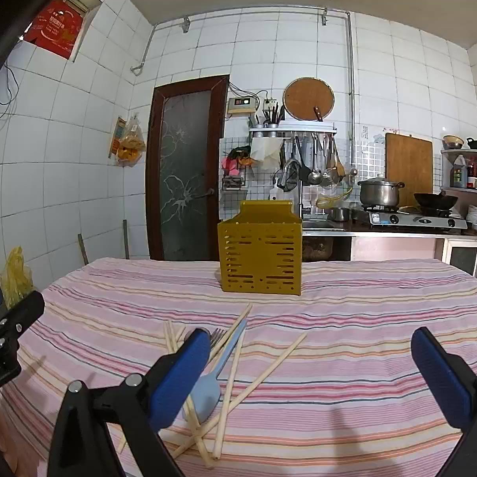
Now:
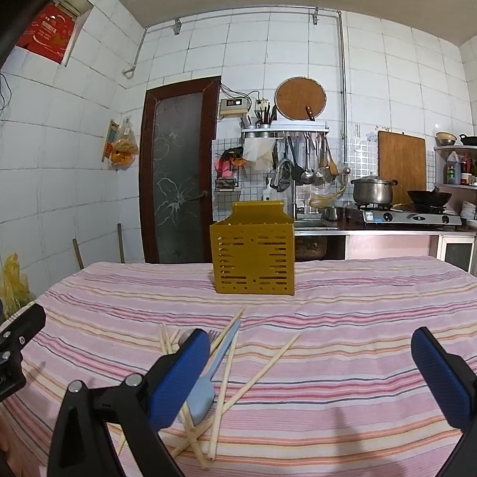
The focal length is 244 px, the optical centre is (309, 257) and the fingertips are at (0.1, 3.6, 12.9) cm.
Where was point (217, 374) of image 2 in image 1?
[223, 373]
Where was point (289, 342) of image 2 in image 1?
[296, 342]
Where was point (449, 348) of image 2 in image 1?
[452, 350]
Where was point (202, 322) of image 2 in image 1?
[208, 320]
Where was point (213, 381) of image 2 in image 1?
[219, 379]
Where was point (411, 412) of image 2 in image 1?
[417, 414]
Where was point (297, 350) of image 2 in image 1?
[304, 350]
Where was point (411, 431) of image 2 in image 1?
[417, 433]
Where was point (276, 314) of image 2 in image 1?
[282, 314]
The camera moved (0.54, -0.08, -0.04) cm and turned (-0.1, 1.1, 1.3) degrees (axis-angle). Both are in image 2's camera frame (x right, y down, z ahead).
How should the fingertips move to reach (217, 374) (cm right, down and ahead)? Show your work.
Same point in image 1: (223, 373)
Lens distortion: too large to triangulate
Depth ≈ 22.5 cm
Right of the camera ≈ -9.8 cm
Down from the camera ≈ 12.5 cm
Offset = (right, down, depth) − fingertips = (-9.8, 12.5, 22.5) − (0.1, 3.6, 12.9) = (-9.9, 8.9, 9.6) cm
Is that point where the fingertips would close? no
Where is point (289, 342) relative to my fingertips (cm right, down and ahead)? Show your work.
Same point in image 1: (296, 342)
Lens distortion: small
Corrected for the turn = (296, 342) rotated by (0.1, -1.1, -1.3) degrees = (293, 342)
Parallax in x = 293 − 289 = 4 px, too small to triangulate
Depth ≈ 29.1 cm
Right of the camera ≈ -2.4 cm
Down from the camera ≈ 10.6 cm
Offset = (right, down, depth) − fingertips = (-2.4, 10.6, 29.1) − (0.1, 3.6, 12.9) = (-2.5, 7.0, 16.2) cm
Is that point where the fingertips would close? no
